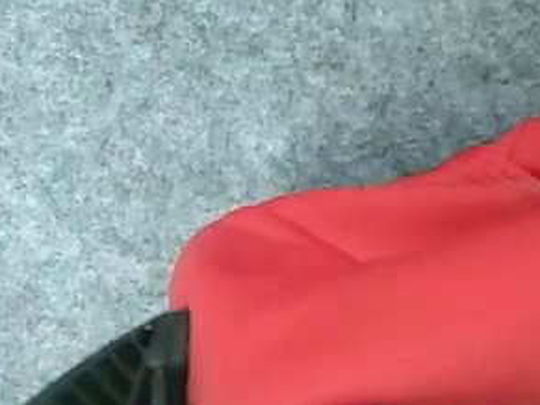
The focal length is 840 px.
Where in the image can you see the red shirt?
(472, 303)

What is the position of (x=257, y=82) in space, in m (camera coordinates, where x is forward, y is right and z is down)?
(0.190, -0.003, -0.027)

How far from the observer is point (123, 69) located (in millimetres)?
191

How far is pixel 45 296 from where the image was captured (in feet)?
0.659

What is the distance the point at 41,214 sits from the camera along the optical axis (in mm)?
197

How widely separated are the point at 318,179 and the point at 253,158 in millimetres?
16

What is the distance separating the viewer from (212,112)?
0.192 meters

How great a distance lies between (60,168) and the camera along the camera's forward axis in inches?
7.69

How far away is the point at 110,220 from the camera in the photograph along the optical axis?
0.197m

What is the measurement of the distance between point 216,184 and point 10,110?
0.051 meters

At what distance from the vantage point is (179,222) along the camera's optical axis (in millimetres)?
196

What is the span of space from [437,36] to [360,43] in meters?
0.017

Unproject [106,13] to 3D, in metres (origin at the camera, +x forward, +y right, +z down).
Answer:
(0.189, -0.037, -0.043)

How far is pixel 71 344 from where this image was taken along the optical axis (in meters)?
0.203
